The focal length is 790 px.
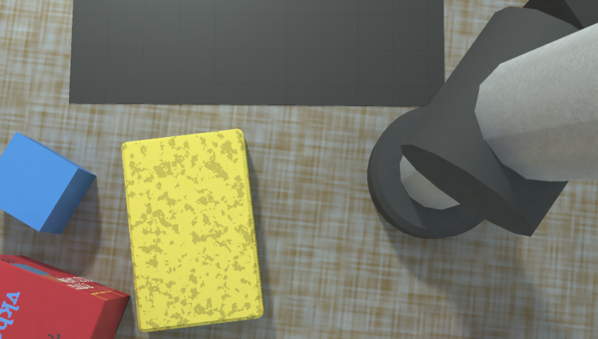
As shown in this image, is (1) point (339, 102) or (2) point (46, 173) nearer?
(2) point (46, 173)

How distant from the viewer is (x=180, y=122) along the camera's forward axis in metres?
0.512

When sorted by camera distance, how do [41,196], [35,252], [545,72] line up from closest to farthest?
[545,72]
[41,196]
[35,252]

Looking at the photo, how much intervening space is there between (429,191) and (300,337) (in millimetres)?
139

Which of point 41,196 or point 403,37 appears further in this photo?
point 403,37

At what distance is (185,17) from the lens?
1.702 ft

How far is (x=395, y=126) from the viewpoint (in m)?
0.477

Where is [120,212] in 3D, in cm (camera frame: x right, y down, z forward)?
(-11.4, 2.8, 50.5)

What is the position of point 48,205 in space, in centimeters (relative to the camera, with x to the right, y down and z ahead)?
(-14.6, 2.1, 46.2)

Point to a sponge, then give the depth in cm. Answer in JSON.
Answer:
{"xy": [192, 230], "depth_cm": 47.5}

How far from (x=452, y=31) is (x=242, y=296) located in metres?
0.219

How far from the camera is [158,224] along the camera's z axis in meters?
0.475

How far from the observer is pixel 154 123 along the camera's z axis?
0.511m

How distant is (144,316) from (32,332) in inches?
2.59

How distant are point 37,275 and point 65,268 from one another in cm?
6.5

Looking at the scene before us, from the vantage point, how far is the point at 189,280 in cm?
47.2

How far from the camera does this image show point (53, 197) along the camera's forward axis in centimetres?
46.3

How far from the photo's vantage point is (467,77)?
0.976 feet
